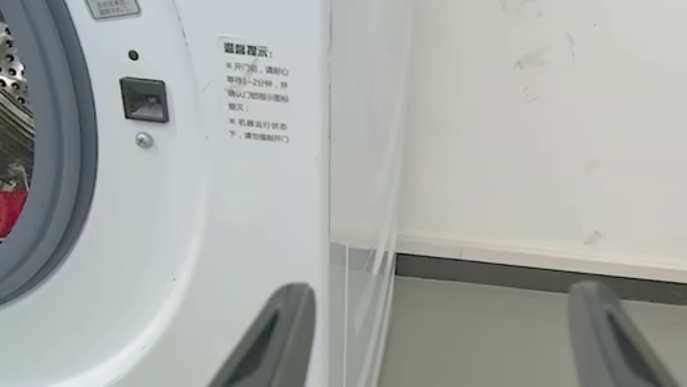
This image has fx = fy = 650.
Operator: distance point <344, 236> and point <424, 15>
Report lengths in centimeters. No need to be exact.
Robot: Approximately 56 centimeters.
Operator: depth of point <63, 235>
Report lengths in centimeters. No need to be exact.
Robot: Point <63, 235> sits about 40 centimeters away.
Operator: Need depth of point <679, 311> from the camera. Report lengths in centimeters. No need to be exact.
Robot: Point <679, 311> sits about 96 centimeters away.
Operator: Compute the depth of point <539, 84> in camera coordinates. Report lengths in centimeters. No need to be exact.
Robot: Point <539, 84> sits about 88 centimeters away.
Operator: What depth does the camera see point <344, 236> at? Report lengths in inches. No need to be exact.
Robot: Roughly 16 inches from the viewpoint.
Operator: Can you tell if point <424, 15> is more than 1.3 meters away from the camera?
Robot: no
